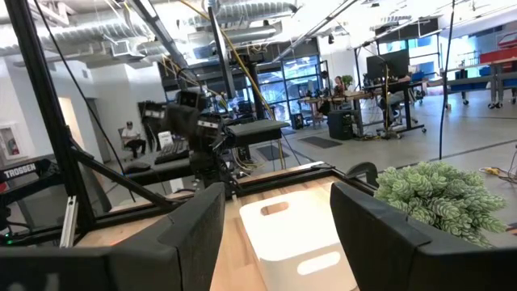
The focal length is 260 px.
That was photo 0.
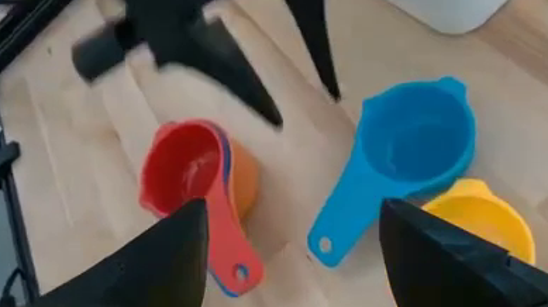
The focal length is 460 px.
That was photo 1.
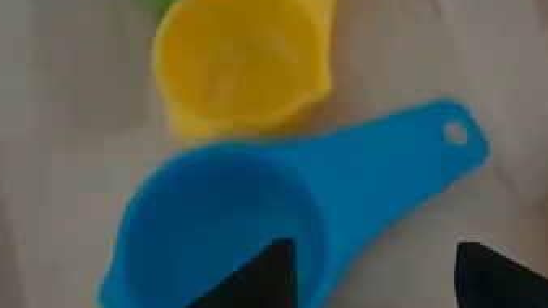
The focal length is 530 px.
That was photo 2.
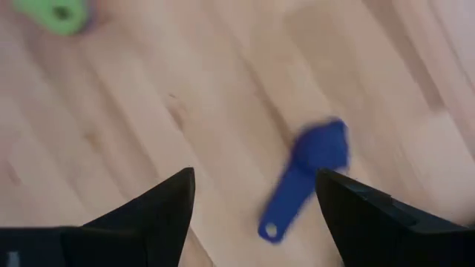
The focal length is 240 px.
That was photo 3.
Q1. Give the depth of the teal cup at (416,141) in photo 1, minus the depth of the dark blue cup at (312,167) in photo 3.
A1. 3.7 inches

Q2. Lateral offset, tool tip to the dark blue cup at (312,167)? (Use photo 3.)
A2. 2.4 inches to the right

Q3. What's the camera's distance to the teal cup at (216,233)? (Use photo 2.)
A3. 7.4 inches

